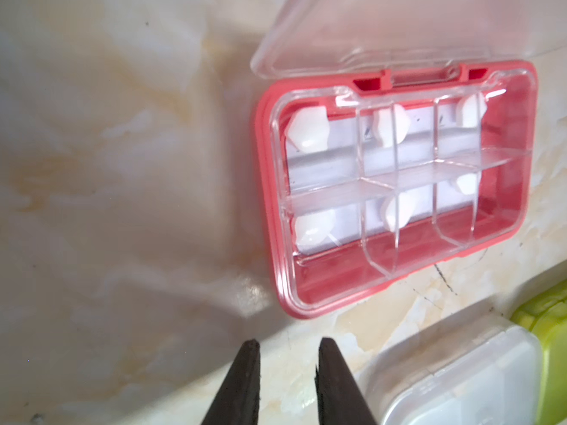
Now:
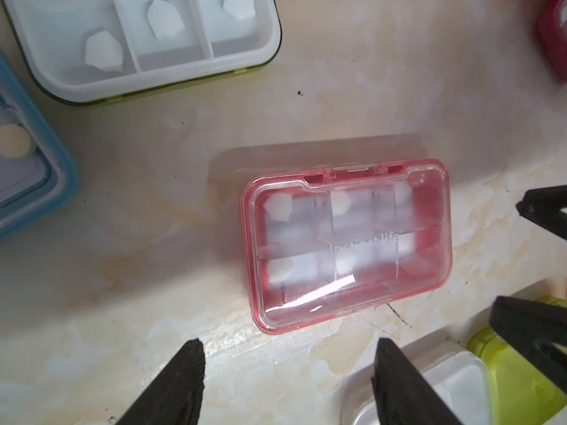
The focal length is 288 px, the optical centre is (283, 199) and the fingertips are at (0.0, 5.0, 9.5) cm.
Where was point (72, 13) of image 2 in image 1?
out of view
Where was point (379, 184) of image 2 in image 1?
[446, 99]
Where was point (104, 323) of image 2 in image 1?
[17, 267]
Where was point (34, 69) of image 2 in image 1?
out of view
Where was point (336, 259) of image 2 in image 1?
[387, 211]
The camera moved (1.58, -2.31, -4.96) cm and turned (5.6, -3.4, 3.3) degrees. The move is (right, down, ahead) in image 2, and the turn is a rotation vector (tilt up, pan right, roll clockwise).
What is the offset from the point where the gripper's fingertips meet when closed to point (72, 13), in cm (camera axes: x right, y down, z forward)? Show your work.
In image 1: out of view, so can't triangulate
Depth: about 10.4 cm
Right of the camera: about -7.7 cm
Down from the camera: about -6.3 cm
From the fingertips = (right, down, depth) - fingertips = (-7.7, -6.3, 10.4) - (0.0, 5.0, 9.5) = (-7.7, -11.3, 0.9) cm
Between the fingers? no
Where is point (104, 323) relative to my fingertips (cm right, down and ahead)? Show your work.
In image 1: (17, 267)
Lens distortion: small
With the camera's turn undone = (17, 267) rotated by (-5.6, 3.4, -3.3) degrees = (45, 308)
Parallax in x = 45 - 104 = -59 px
Pixels from centre = 45 - 283 = -238 px
Depth = (focal length * move right - pixels from centre * move ahead) / parallax = (288 * 1.58 - (-238) * (-4.96)) / (-59) = (455.04 - 1180.48) / (-59) = -725.44 / (-59) = 12.3 cm
Right of the camera: about -7.7 cm
Down from the camera: about 5.0 cm
From the fingertips = (right, down, depth) - fingertips = (-7.7, 5.0, 12.3) - (0.0, 5.0, 9.5) = (-7.7, 0.0, 2.8) cm
Between the fingers? no
